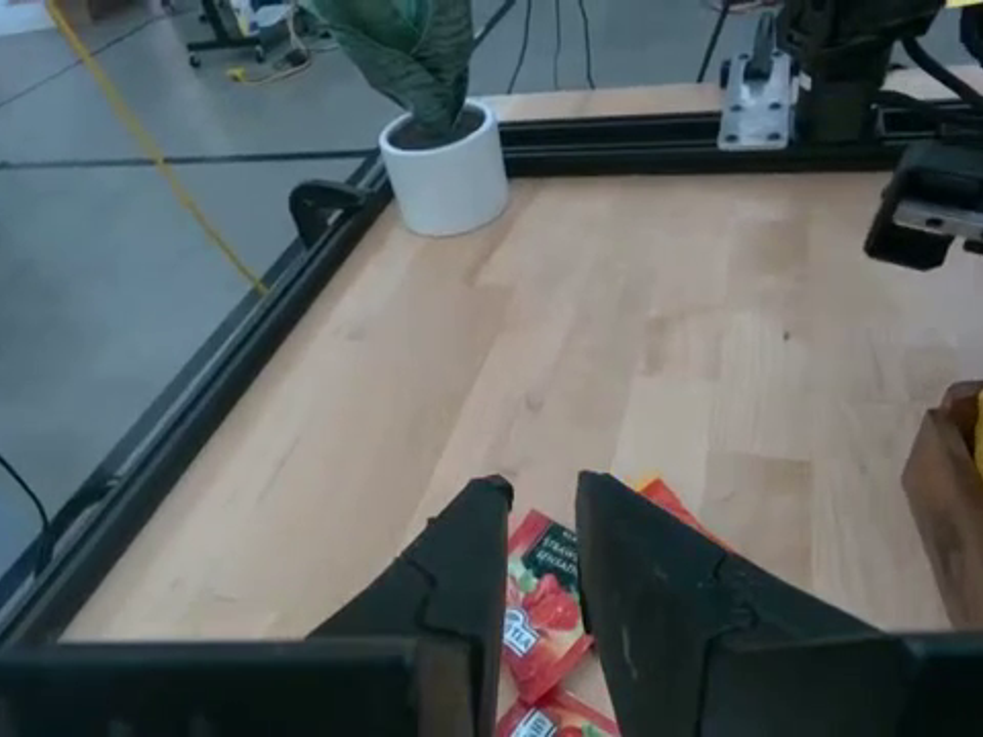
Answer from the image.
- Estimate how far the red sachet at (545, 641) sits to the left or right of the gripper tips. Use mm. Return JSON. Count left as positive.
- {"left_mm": -20}
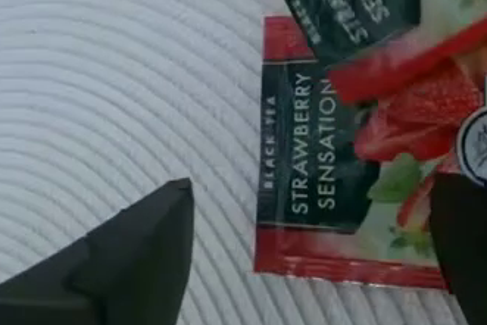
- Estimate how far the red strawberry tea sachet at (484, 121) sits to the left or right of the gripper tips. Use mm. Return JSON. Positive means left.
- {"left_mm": -36}
